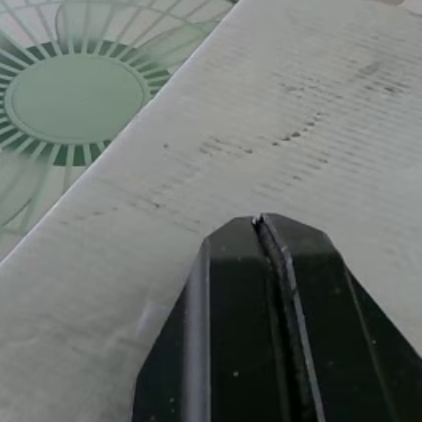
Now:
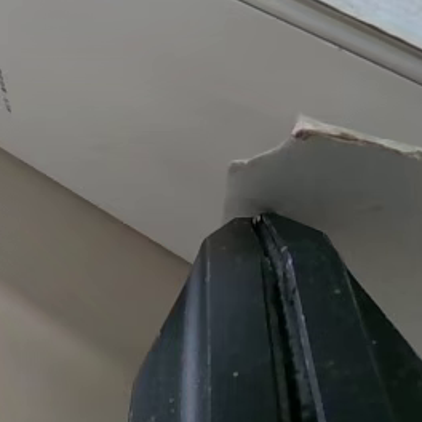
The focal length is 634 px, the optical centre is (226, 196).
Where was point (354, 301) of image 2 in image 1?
on the gripper
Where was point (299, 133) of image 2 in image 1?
out of view
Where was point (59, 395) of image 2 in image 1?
out of view
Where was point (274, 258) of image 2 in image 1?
on the gripper
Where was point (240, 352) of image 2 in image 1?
on the gripper
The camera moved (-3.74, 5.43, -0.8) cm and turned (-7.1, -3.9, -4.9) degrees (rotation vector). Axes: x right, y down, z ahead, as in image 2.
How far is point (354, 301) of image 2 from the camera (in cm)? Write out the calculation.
In image 1: it moves with the camera, so can't triangulate
Depth by eye ~ 7.4 cm
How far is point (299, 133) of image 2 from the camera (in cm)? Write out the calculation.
In image 1: out of view, so can't triangulate
Depth by eye ~ 9.1 cm
